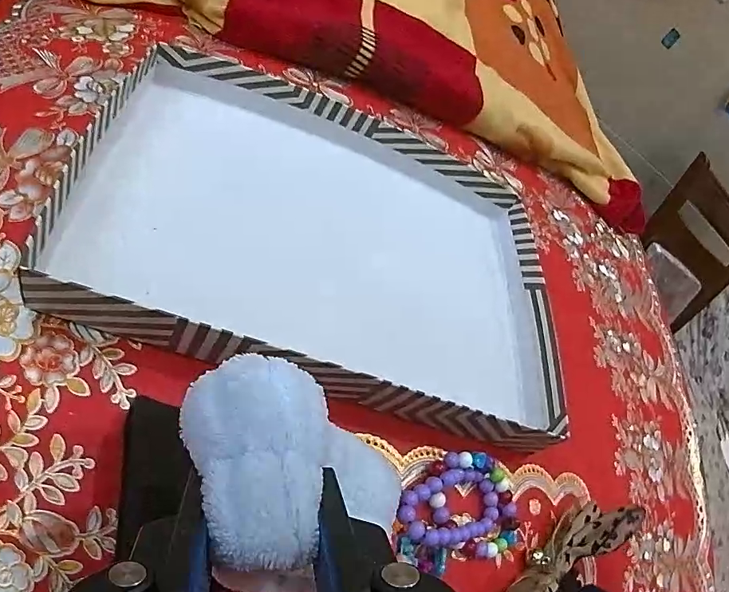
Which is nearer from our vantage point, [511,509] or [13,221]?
[13,221]

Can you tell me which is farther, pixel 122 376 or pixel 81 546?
pixel 122 376

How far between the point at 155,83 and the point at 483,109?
0.331 meters

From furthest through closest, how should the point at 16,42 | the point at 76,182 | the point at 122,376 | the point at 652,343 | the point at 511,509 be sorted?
the point at 652,343 → the point at 16,42 → the point at 511,509 → the point at 76,182 → the point at 122,376

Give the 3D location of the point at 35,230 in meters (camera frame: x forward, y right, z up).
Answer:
(0.185, -0.145, 0.035)

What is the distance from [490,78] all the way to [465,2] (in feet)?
0.447

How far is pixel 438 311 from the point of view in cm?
33.9

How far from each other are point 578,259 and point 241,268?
394 mm

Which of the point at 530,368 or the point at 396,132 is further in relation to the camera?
the point at 396,132

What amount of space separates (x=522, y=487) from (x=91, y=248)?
0.305m

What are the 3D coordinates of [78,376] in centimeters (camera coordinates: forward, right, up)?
(19.8, -13.2, -3.5)

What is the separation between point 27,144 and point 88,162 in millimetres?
59

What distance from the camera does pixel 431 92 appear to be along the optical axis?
0.475 meters

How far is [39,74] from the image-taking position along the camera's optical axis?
28.8 centimetres

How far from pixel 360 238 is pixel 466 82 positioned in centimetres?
27.1

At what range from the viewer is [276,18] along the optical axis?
40.5 cm

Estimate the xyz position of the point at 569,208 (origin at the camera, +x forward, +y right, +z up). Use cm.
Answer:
(57.4, 25.8, 11.4)

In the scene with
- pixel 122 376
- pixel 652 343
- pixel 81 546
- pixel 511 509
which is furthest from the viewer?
pixel 652 343

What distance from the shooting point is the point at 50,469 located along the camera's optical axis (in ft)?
0.557

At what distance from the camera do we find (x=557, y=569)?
264 mm

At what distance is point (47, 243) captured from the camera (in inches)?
8.06

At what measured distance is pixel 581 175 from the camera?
601mm

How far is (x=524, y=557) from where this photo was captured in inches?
10.81
